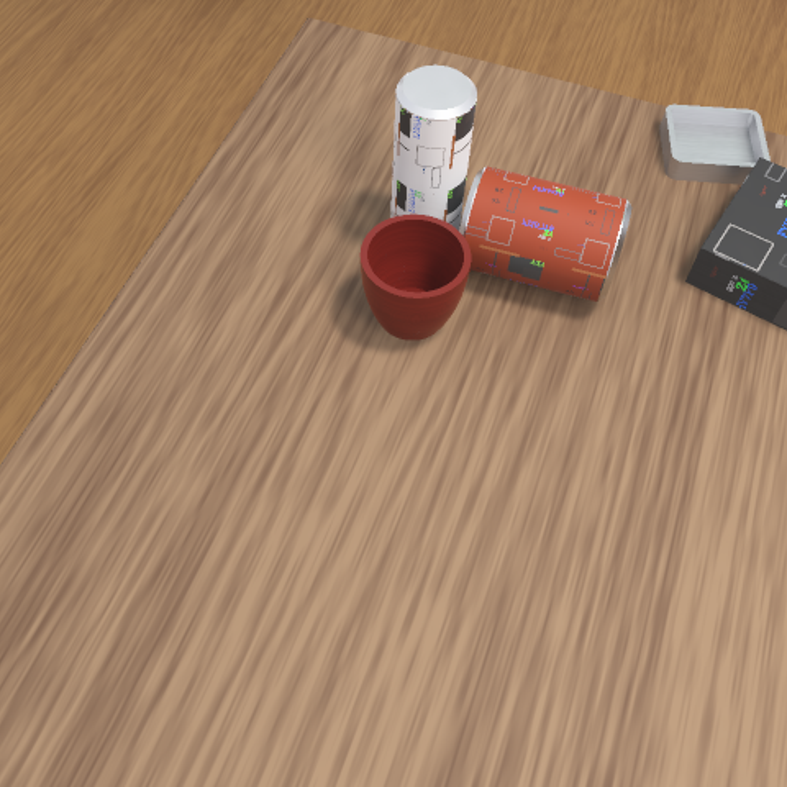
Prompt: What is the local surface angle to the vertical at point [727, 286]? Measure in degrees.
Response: 0 deg.

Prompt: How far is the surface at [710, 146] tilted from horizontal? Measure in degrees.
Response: 0 deg.

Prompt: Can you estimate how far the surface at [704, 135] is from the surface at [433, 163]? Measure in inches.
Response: 11.3 in.

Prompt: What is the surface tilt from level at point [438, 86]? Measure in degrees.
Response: 0 deg.

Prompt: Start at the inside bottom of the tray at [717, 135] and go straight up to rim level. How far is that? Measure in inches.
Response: 0.6 in.

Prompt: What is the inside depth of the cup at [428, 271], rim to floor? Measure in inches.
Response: 2.3 in.

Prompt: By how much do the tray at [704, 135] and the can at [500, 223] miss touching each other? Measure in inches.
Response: 4.0 in.

